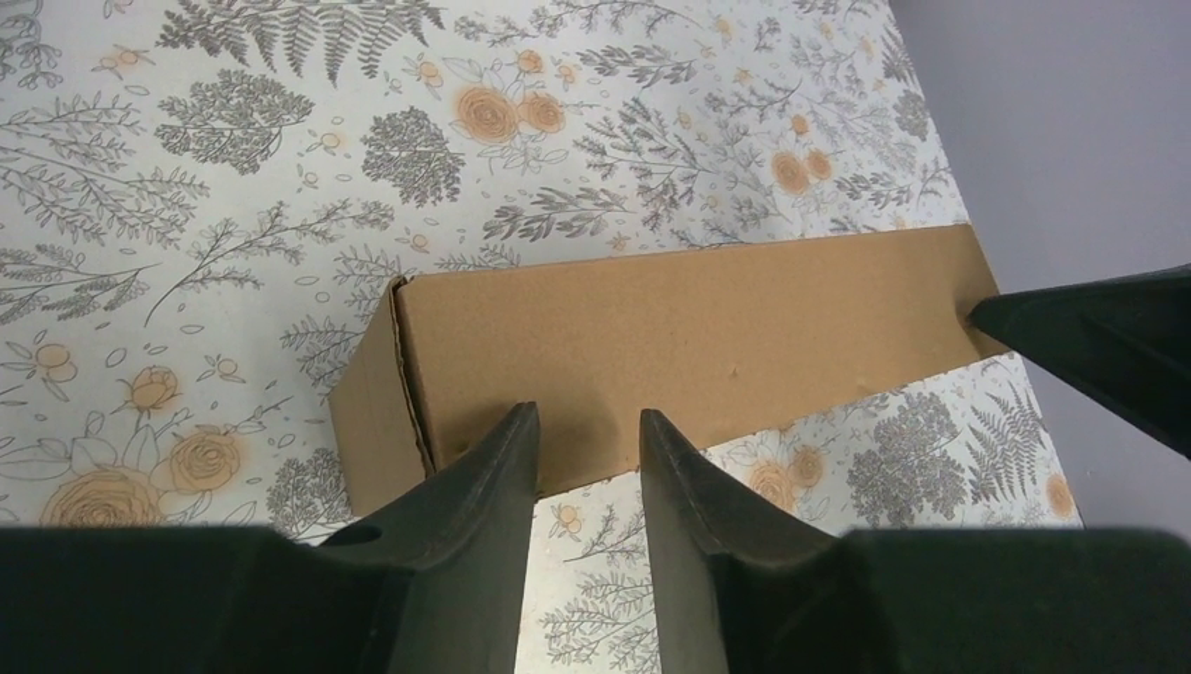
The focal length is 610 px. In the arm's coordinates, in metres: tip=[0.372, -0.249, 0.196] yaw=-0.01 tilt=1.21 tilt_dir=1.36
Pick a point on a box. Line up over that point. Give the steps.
Box: pixel (742, 336)
Going straight down, the gripper lands at: (573, 424)
Error right in the picture ≈ 0.059 m
Error up in the picture ≈ 0.032 m
Picture right, in the arm's axes = (cos(yaw), sin(yaw)) = (cos(-0.01), sin(-0.01)) = (1.000, -0.010)
Picture up, in the arm's axes = (-sin(yaw), cos(yaw)) = (0.010, 1.000)
Move = error right × picture right + error up × picture up = 0.059 × (1.000, -0.010) + 0.032 × (0.010, 1.000) = (0.059, 0.031) m
Target = tip + move = (0.372, -0.249) + (0.059, 0.031) = (0.431, -0.218) m
Length of the move = √(0.059² + 0.031²) = 0.067 m
Lined up to begin with (within 0.02 m)? 0.067 ≥ 0.02, so no
